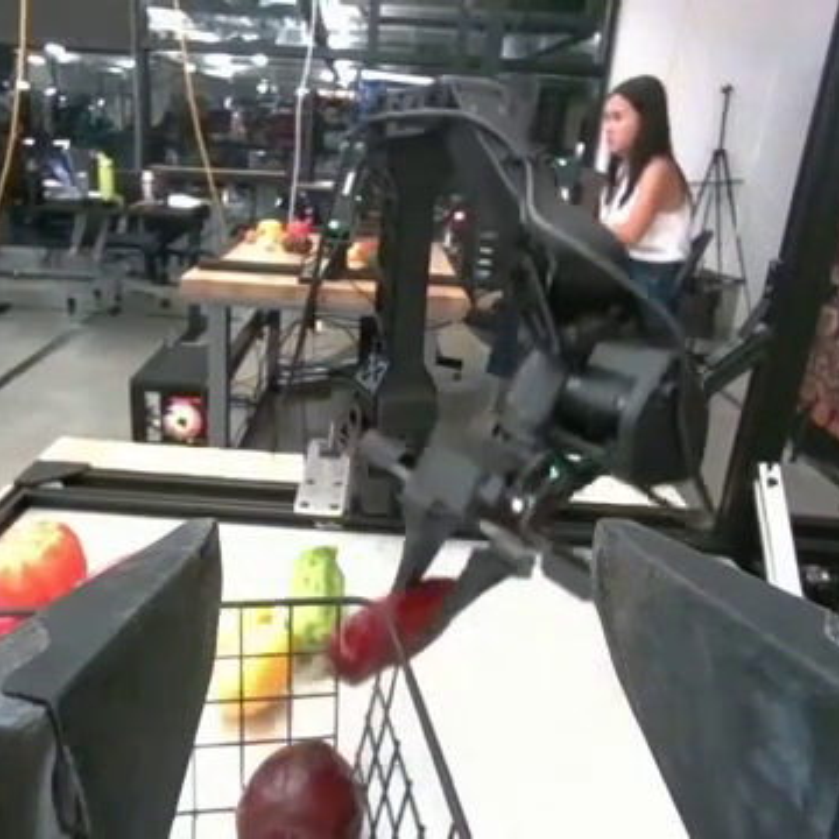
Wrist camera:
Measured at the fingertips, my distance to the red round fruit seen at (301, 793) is 31.6 centimeters.
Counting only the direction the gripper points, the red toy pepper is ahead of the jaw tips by 31.5 centimeters.
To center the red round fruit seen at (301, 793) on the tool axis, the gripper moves 3.0 centimeters left and 24.7 centimeters down.
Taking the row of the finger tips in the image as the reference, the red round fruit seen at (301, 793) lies below it.
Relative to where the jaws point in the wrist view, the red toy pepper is 24.7 centimeters down.
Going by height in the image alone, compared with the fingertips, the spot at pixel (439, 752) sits lower.
